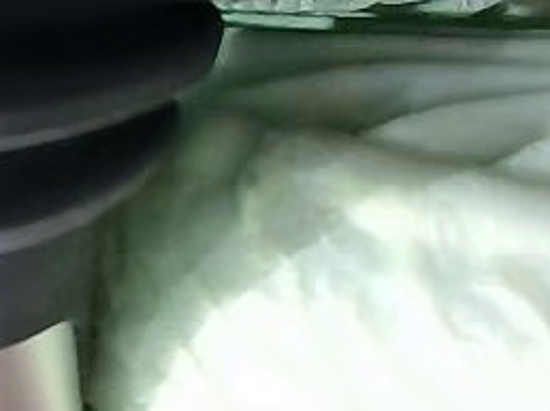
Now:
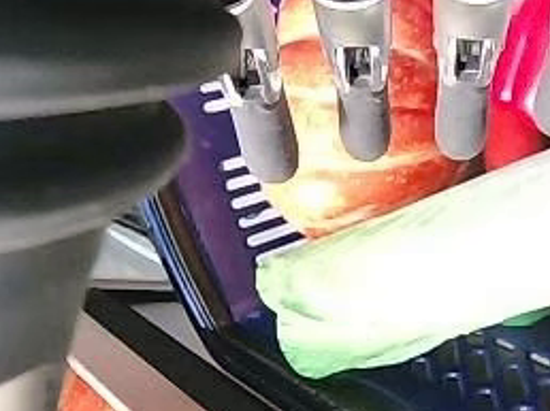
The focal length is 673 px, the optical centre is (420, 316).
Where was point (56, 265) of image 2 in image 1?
on the gripper
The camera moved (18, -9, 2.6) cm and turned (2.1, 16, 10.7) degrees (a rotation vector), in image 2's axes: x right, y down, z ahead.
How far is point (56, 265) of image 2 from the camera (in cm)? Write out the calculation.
In image 1: it moves with the camera, so can't triangulate
Estimated depth ≈ 6.2 cm
